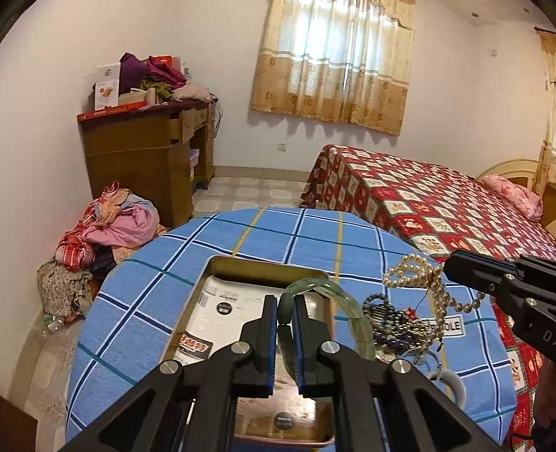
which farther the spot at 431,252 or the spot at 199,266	the spot at 431,252
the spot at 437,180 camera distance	106.7 cm
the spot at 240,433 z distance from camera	13.6 cm
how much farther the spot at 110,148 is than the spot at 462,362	75.3 cm
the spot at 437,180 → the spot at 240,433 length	139.0 cm
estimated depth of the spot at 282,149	218.6 cm
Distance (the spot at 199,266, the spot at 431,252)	47.5 cm
